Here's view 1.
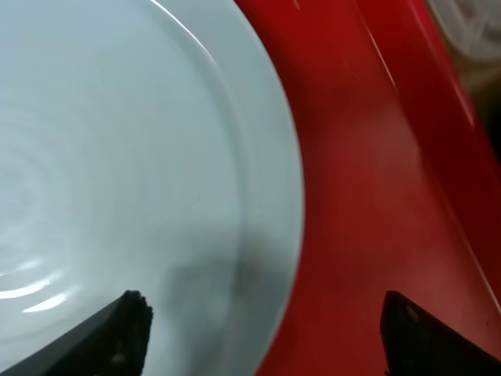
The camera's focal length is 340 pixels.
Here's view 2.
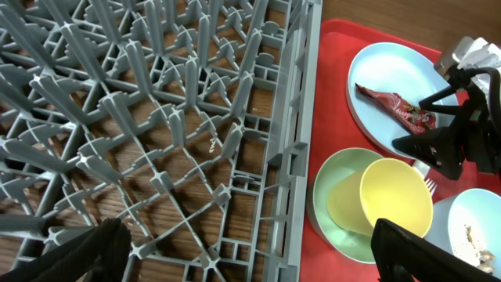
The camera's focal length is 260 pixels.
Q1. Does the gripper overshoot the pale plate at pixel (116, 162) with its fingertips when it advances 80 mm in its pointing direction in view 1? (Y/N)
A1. Y.

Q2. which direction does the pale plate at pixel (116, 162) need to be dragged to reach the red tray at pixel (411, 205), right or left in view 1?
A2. Right.

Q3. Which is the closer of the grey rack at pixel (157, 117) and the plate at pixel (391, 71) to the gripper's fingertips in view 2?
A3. The grey rack.

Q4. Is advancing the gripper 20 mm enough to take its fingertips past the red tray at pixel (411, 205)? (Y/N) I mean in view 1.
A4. N.

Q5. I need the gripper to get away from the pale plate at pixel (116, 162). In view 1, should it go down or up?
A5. Down.

